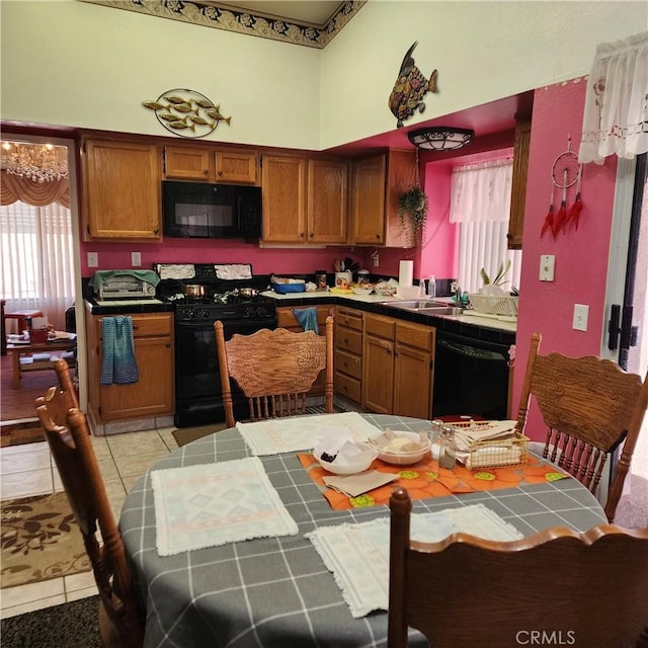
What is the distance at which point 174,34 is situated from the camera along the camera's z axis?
4.03 metres

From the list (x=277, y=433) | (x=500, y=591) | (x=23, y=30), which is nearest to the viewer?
(x=500, y=591)

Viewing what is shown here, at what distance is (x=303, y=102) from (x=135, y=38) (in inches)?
55.2

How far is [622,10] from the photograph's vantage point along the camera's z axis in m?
2.13

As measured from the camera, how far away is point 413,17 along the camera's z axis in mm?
3402

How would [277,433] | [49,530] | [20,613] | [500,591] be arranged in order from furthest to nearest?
[49,530], [20,613], [277,433], [500,591]

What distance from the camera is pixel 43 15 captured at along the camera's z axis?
3.62 meters

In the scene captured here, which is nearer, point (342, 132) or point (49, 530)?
point (49, 530)

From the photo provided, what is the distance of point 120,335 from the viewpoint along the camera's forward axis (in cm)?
377

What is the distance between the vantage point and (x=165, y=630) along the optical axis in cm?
92

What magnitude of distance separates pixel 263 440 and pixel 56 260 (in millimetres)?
6625

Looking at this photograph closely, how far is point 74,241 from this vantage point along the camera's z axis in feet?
13.9

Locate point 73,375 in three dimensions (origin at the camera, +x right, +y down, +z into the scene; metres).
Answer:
(-2.62, 0.54, 5.56)

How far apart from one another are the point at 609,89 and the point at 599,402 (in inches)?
52.6

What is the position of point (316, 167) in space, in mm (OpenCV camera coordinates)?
(-69, -1416, 4809)

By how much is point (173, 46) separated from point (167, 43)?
5cm

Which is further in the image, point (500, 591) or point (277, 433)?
point (277, 433)

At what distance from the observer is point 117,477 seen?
3.21 metres

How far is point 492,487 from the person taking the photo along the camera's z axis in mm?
1345

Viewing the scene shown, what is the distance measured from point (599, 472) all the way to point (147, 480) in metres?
1.27

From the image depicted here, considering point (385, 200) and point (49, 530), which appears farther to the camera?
point (385, 200)

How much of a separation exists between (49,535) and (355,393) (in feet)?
8.00

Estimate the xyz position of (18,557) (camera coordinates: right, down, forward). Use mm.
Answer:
(-1384, 1058, 2408)
